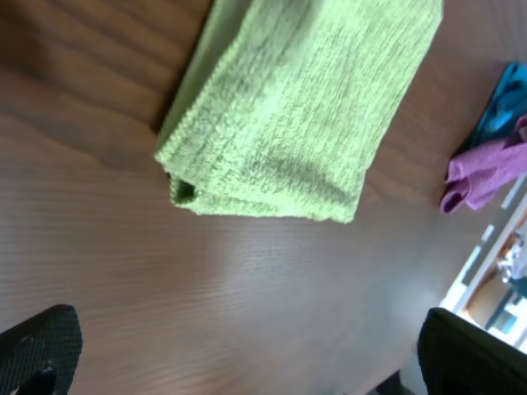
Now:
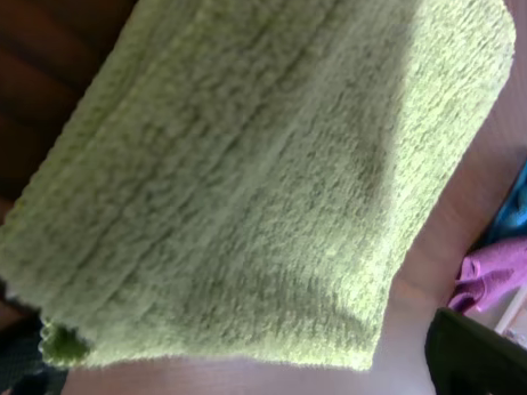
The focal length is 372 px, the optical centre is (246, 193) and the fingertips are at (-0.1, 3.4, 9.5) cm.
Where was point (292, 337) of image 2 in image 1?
[297, 192]
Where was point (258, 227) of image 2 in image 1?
[274, 134]
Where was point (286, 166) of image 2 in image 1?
[286, 100]
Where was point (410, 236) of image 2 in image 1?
[377, 139]
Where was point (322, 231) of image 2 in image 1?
[311, 135]
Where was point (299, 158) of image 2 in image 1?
[293, 94]
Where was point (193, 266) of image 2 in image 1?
[244, 153]
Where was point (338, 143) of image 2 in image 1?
[316, 83]
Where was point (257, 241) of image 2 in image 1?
[274, 141]
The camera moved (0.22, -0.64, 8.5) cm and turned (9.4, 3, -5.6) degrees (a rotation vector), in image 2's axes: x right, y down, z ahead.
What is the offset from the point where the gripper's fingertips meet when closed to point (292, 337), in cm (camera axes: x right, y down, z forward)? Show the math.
Match in image 1: (297, 192)
Lens distortion: small
With the camera's turn undone = (297, 192) rotated by (-9.4, -3, 5.6) degrees = (275, 257)
Parallax in y = 257 - 337 = -80 px
Pixels from centre = 257 - 193 = 64 px
Depth = (focal length * move down - pixels from centre * move ahead) / parallax = (372 * (-0.64) - 64 * 8.5) / (-80) = (-238.08 - 544) / (-80) = -782.08 / (-80) = 9.8 cm
Right of the camera = (x - centre x) * depth / focal length = (292 - 246) * 9.8 / 372 = 1.2 cm
Down from the camera = (y - centre y) * depth / focal length = (337 - 193) * 9.8 / 372 = 3.8 cm
From the fingertips = (right, down, depth) - fingertips = (1.2, 3.8, 9.8) - (-0.1, 3.4, 9.5) = (1.3, 0.4, 0.3) cm
Between the fingers? yes
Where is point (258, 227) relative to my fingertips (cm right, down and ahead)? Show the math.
Match in image 1: (274, 134)
Lens distortion: small
With the camera's turn undone = (274, 134) rotated by (-9.4, -3, 5.6) degrees = (257, 198)
Parallax in y = 198 - 227 = -29 px
Pixels from centre = 198 - 193 = 5 px
Depth = (focal length * move down - pixels from centre * move ahead) / parallax = (372 * (-0.64) - 5 * 8.5) / (-29) = (-238.08 - 42.5) / (-29) = -280.58 / (-29) = 9.7 cm
Right of the camera = (x - centre x) * depth / focal length = (258 - 246) * 9.7 / 372 = 0.3 cm
Down from the camera = (y - centre y) * depth / focal length = (227 - 193) * 9.7 / 372 = 0.9 cm
From the fingertips = (right, down, depth) - fingertips = (0.3, 0.9, 9.7) - (-0.1, 3.4, 9.5) = (0.4, -2.5, 0.2) cm
Between the fingers? no
